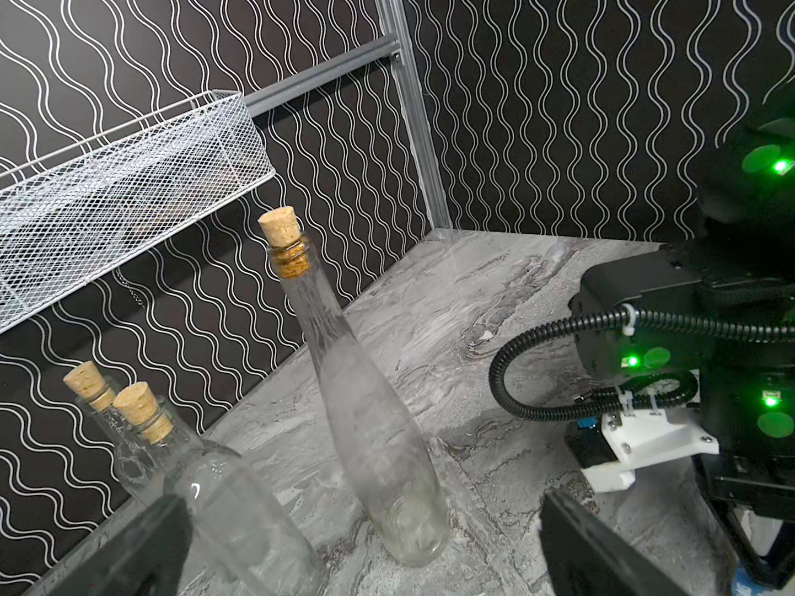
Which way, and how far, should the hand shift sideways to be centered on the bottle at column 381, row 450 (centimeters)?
right: 1 centimeter
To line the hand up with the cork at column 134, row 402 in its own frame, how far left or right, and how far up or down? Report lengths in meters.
left: 0.15 meters and down: 0.07 meters
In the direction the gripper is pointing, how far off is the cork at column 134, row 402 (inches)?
5 inches
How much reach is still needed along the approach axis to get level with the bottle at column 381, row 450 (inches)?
6 inches
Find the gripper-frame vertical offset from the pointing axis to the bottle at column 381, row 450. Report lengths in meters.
down: 0.13 meters
